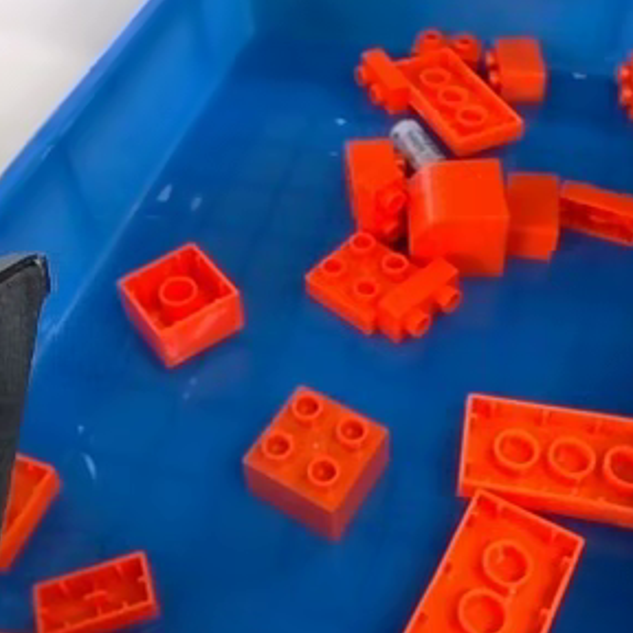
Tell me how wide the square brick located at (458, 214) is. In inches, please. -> 1.3 in
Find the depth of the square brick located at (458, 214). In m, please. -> 0.280 m
